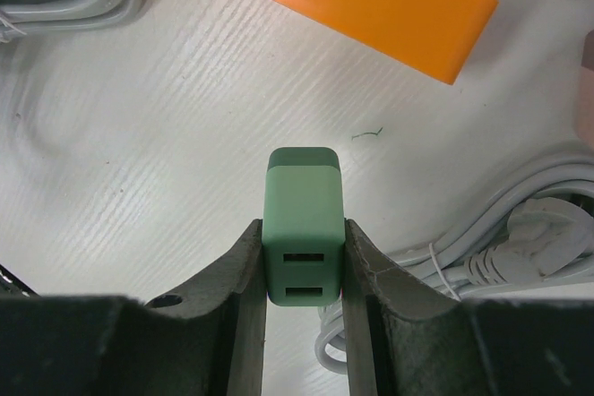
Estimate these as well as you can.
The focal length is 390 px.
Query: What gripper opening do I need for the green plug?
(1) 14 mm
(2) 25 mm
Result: 2
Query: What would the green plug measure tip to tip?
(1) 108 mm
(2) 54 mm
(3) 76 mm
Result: 2
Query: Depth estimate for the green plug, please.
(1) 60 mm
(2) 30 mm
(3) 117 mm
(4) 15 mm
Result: 3
